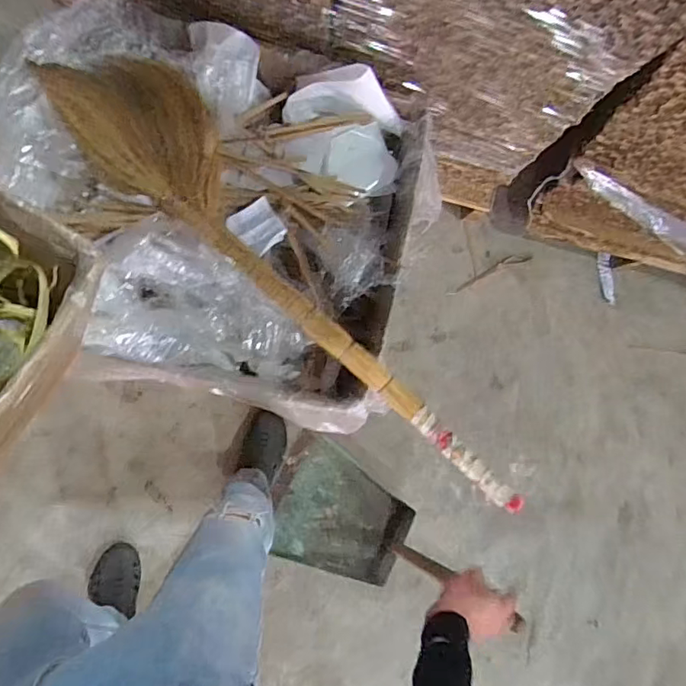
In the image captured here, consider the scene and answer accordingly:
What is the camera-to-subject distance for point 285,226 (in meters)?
0.87

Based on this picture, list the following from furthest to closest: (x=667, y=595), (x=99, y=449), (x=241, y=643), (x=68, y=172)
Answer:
(x=667, y=595)
(x=99, y=449)
(x=68, y=172)
(x=241, y=643)

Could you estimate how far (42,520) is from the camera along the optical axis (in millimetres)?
1187

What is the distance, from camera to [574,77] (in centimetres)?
82.3

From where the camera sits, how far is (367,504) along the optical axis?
49.90 inches

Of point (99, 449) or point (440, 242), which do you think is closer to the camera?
point (99, 449)

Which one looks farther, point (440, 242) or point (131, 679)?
point (440, 242)

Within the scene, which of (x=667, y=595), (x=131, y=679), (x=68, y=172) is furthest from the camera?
(x=667, y=595)

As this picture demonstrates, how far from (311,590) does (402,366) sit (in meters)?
0.60

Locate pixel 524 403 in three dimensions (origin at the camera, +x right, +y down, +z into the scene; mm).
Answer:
(499, 166, 1428)

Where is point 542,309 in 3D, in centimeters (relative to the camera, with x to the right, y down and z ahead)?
(54.8, -9.1, 143.0)

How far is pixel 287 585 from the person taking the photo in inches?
49.78

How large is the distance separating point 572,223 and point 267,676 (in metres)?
1.32

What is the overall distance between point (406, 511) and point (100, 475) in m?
0.73

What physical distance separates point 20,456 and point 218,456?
43.4cm

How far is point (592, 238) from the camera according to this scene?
4.257 ft

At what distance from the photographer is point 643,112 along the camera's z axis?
2.973ft

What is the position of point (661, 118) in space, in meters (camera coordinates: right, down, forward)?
(0.556, -0.391, 0.906)

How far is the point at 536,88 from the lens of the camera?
0.87m

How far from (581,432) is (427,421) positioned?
2.805 feet

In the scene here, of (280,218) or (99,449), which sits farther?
(99,449)

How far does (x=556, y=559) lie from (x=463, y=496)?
311mm

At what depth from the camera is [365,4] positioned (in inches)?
30.44
